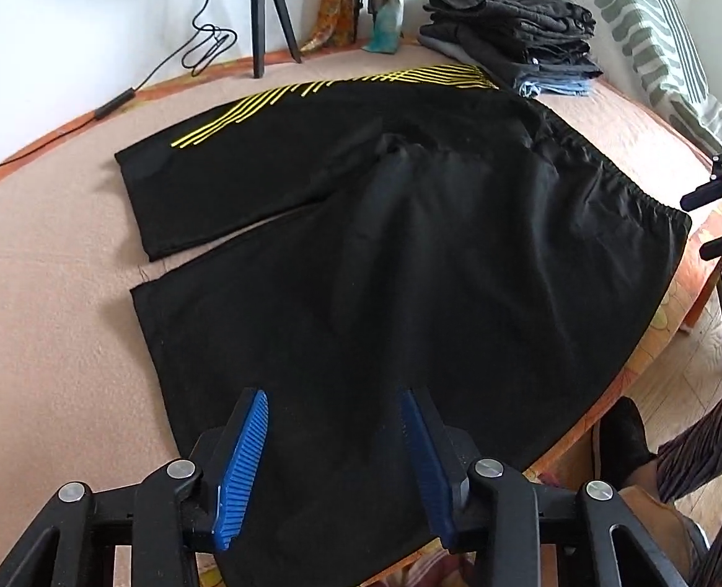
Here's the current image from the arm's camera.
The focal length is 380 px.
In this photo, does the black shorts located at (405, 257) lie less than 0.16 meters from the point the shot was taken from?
No

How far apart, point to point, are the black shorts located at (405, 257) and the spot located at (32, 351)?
About 0.268 meters, straight-line.

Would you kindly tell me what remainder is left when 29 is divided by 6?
A remainder of 5

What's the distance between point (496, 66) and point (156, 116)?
About 0.455 meters.

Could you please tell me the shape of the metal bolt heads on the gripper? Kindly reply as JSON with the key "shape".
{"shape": "round"}

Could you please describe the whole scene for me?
A pair of black shorts with yellow stripes along one side is spread out on a pale pink surface. A stack of folded dark clothes sits behind it, and a black cable runs along the left. The blue-padded jaws of a gripper are in the foreground, and part of a person can be seen at the lower right.

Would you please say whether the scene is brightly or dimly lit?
Brightly lit

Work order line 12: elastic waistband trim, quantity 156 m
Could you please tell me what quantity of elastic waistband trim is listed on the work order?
The work order lists 156 m of elastic waistband trim.

